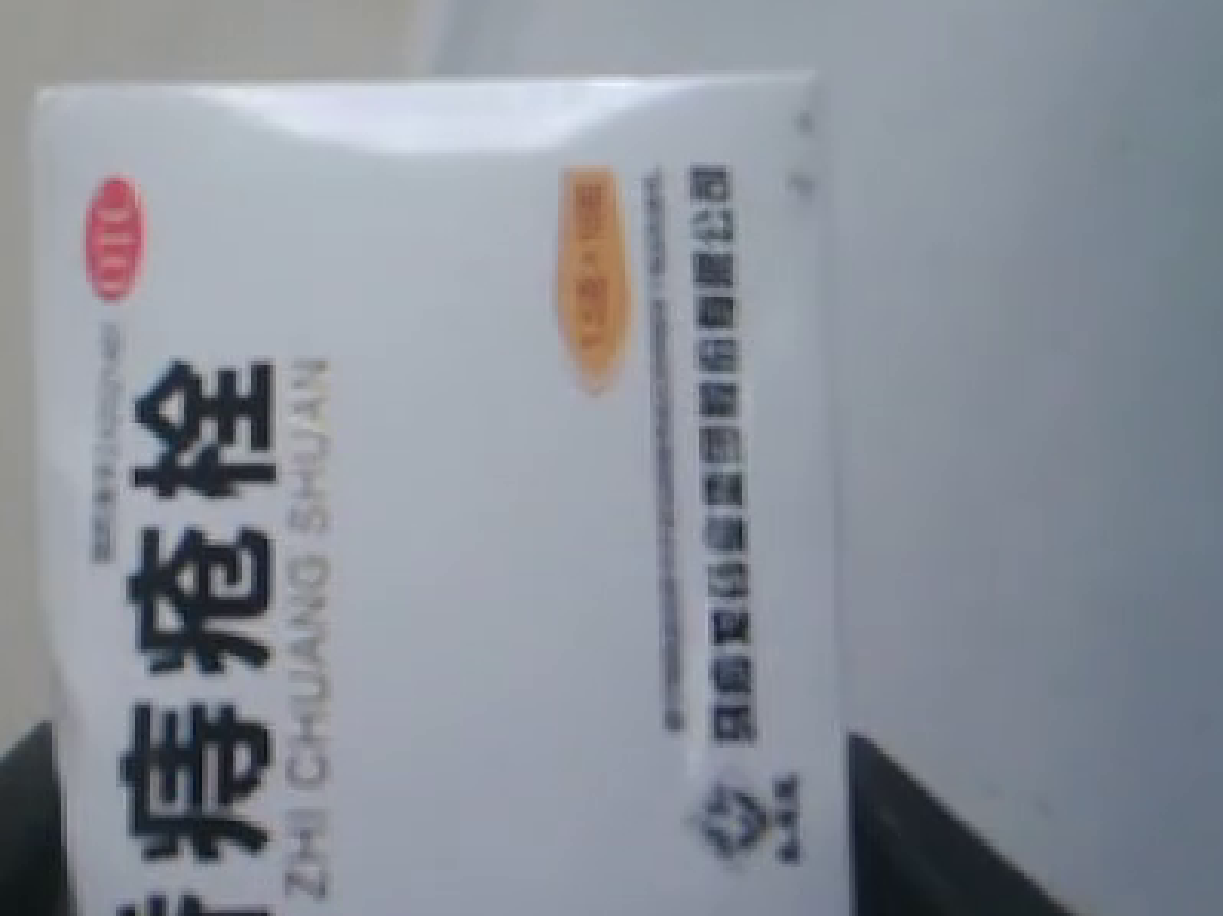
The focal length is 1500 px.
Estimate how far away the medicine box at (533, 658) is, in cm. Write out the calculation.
True size ≈ 4.8 cm
Edges: (59, 679), (834, 646)
Size in the image = √((834 − 59)² + (679 − 646)²) = 776 px
Distance from the camera = focal length × true size / size in the image = 1500 × 4.8 / 776 = 9.3 cm
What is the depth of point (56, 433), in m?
0.10
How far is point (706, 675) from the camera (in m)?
0.09
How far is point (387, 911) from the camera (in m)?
0.09
